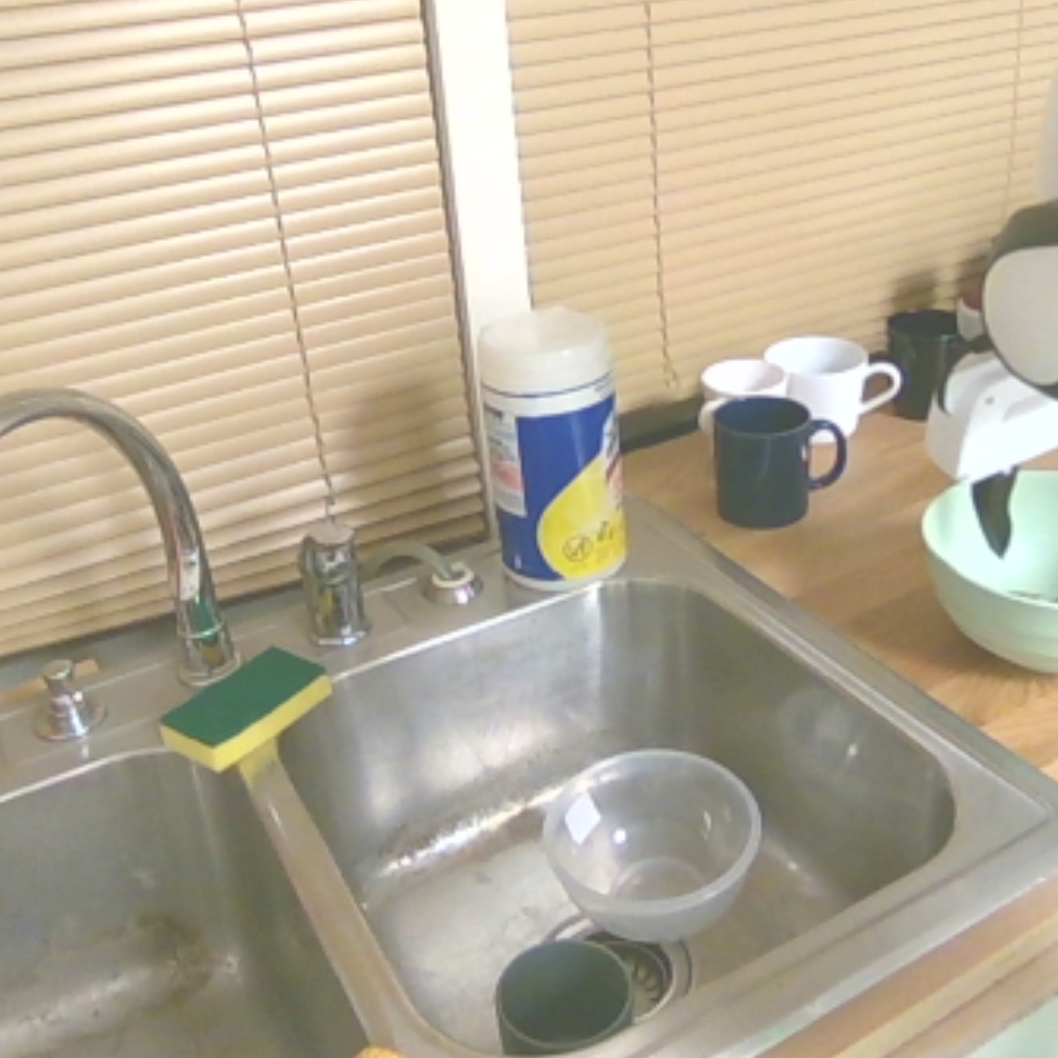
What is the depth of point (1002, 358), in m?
0.72
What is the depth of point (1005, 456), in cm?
74.5
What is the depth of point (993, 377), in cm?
70.7
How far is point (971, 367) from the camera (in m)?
0.71
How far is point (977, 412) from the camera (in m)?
0.71
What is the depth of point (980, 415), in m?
0.71
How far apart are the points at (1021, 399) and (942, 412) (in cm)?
4.5
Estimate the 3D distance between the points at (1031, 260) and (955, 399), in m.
0.16
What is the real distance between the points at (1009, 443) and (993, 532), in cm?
9.4
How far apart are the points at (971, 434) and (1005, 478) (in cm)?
6.8
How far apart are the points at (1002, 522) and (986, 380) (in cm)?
13.1
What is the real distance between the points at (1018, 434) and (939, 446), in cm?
4.6
